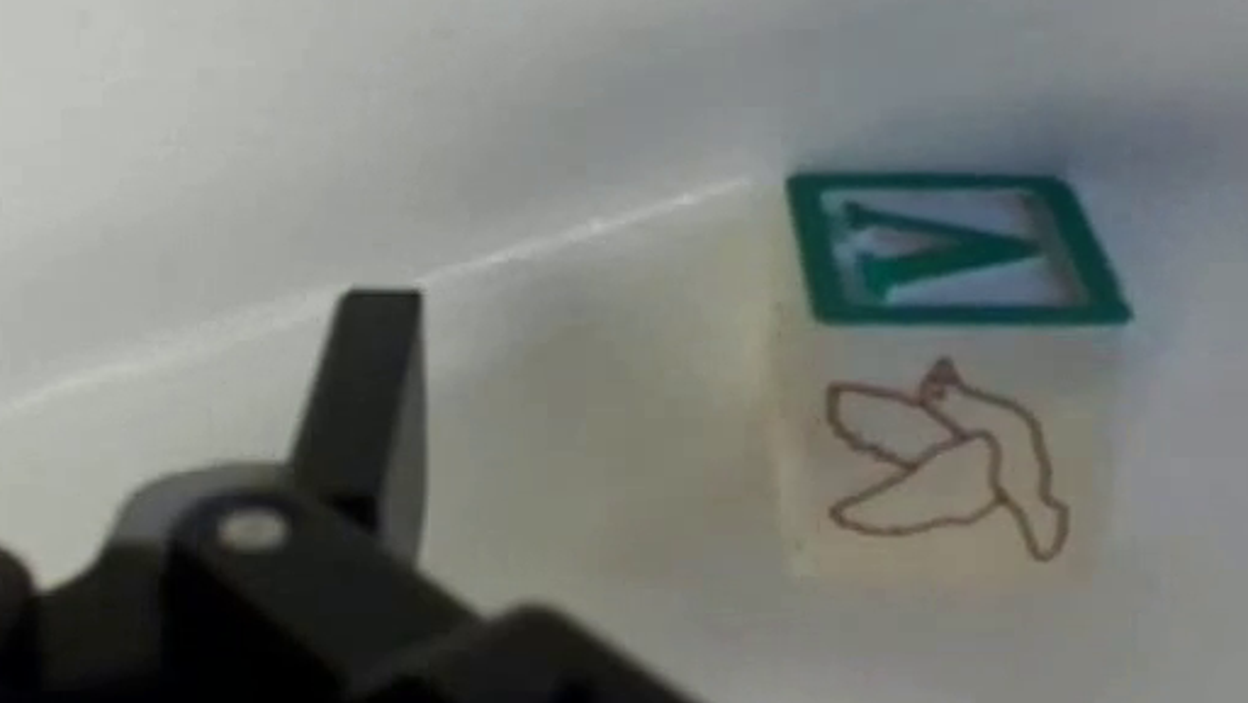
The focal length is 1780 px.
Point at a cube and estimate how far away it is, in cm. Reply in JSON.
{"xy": [952, 315], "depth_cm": 15.9}
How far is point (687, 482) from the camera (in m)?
0.20
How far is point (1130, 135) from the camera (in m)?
0.18
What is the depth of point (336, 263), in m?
0.19
